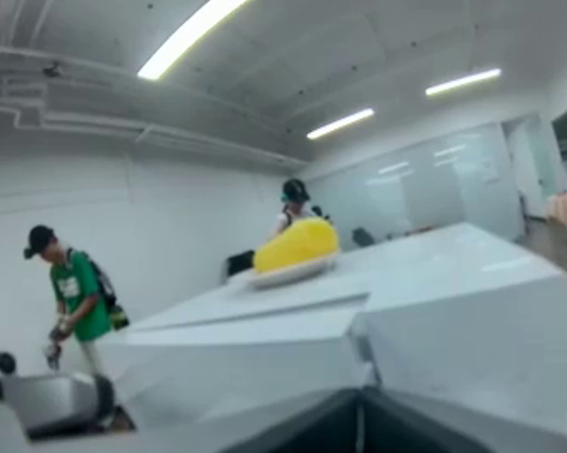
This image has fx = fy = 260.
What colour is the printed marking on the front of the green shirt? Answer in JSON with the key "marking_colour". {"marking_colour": "white"}
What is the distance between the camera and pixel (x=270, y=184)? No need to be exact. About 5.5 m.
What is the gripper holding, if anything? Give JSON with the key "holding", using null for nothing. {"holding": null}
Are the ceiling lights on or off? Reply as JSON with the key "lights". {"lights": "on"}
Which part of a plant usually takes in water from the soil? The roots
